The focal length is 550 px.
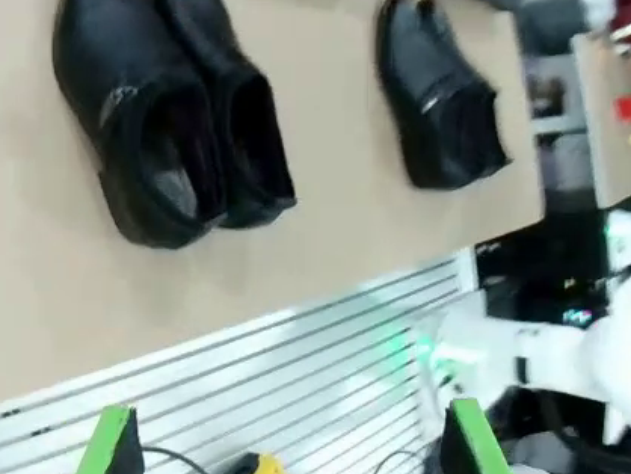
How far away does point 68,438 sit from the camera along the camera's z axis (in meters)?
0.518

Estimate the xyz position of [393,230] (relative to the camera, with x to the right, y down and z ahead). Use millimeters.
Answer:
(98, -9, 682)

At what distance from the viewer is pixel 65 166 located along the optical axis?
1.323 ft

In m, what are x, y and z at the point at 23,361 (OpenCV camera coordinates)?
(-0.224, 0.094, 0.372)

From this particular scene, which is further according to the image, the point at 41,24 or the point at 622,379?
the point at 622,379

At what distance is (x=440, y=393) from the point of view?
92.8 centimetres

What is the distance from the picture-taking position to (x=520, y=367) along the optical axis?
2.774 ft

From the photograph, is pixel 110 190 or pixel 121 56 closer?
pixel 121 56

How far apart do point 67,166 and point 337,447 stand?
0.593 metres

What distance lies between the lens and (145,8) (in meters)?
0.397

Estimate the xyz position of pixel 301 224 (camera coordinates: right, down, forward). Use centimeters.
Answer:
(-1.5, -1.4, 57.6)

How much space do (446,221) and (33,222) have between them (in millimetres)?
556

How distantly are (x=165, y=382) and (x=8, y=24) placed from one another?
1.384ft

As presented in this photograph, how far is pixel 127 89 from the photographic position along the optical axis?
361mm

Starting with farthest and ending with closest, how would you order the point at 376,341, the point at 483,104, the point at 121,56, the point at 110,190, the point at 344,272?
the point at 376,341 → the point at 483,104 → the point at 344,272 → the point at 110,190 → the point at 121,56

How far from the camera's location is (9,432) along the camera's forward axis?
0.473m

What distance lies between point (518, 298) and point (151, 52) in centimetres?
202.8

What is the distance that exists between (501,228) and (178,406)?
1.931 feet

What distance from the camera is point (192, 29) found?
425mm

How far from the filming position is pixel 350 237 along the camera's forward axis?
629 mm

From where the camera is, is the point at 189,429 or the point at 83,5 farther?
the point at 189,429

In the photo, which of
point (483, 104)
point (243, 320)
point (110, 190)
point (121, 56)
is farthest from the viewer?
point (483, 104)

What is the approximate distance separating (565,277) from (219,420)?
1.573 m
